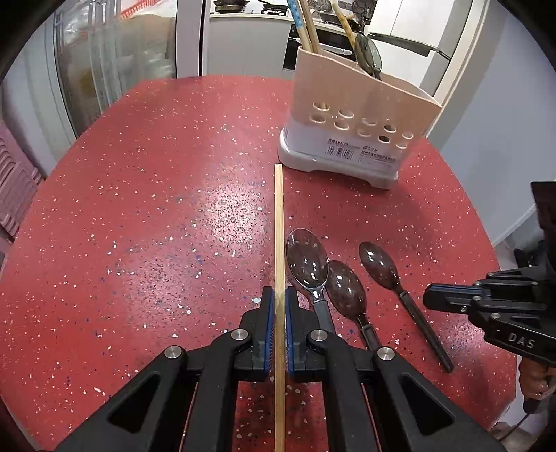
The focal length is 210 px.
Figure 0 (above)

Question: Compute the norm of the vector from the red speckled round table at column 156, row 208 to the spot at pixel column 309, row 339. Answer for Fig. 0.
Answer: That's roughly 17.6 cm.

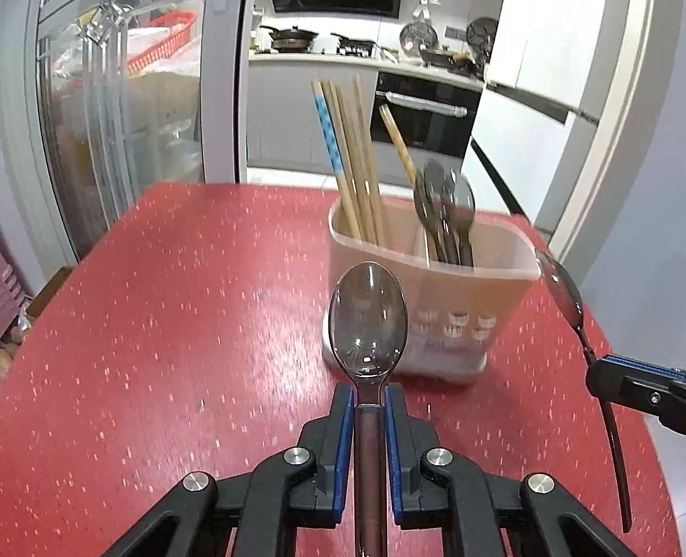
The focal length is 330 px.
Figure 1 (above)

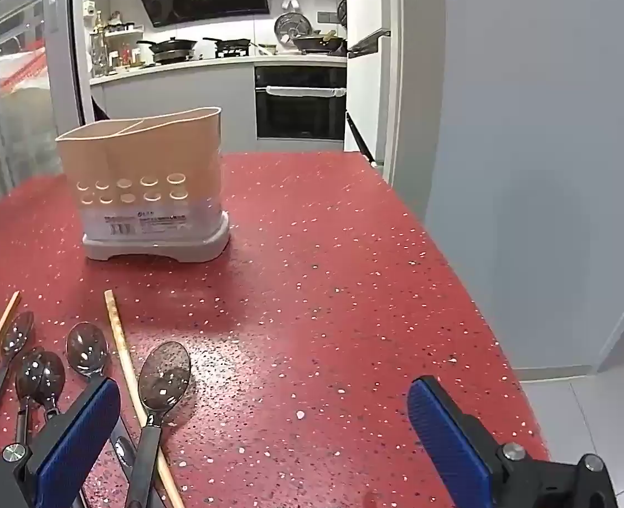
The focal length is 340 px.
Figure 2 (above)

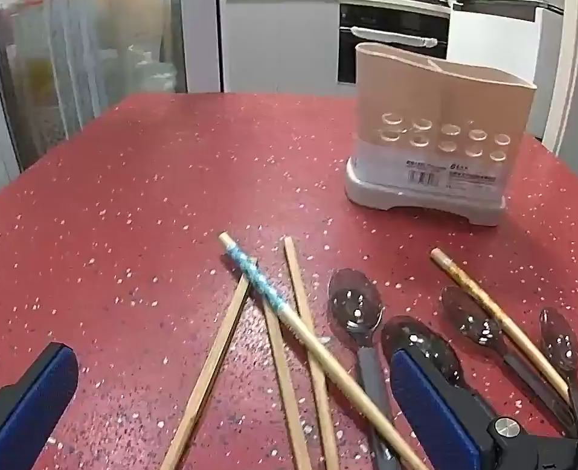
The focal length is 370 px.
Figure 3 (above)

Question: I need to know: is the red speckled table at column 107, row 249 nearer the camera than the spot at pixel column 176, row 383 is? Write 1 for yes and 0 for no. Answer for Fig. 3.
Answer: 0

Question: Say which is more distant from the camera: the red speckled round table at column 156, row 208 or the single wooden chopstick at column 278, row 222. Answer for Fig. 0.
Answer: That would be the red speckled round table.

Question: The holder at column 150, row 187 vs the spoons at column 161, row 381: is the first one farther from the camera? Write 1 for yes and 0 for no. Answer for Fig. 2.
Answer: 1

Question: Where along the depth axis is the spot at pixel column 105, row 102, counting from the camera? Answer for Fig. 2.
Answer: About 180.0 cm from the camera.

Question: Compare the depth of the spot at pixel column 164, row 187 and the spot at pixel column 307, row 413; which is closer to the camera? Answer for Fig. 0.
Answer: The closer one is the spot at pixel column 307, row 413.

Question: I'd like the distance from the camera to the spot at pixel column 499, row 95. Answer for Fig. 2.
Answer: The camera is 45.8 cm from the spot at pixel column 499, row 95.

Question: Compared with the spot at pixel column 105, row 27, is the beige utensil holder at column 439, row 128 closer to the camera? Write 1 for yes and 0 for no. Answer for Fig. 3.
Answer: 1

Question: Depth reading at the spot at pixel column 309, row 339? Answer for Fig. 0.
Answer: About 7.6 cm from the camera.

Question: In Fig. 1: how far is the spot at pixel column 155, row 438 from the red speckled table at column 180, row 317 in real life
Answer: I get 13.5 cm.

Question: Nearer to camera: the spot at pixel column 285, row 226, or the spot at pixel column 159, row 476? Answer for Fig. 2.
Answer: The spot at pixel column 159, row 476 is closest.

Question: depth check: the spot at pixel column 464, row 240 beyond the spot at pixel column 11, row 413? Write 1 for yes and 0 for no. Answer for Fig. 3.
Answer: 1

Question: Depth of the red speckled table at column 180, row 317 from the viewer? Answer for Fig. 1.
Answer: Looks like 31.2 cm.

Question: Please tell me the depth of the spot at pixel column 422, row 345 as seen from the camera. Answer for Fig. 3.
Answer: Close to 19.1 cm.

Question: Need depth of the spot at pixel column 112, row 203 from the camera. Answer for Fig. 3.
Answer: It's roughly 31.1 cm from the lens.

